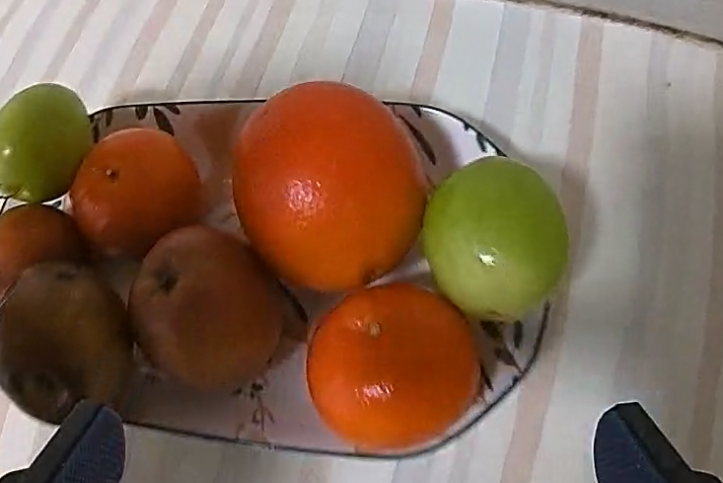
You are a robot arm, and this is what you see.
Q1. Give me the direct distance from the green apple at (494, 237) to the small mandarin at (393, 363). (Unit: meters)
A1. 0.056

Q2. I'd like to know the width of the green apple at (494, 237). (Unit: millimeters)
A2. 53

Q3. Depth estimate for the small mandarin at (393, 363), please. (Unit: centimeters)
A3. 20.6

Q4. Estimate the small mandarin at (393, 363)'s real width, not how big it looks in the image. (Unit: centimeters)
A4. 6.4

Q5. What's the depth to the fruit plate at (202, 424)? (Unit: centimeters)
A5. 24.0

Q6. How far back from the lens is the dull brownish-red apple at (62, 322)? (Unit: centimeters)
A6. 20.9

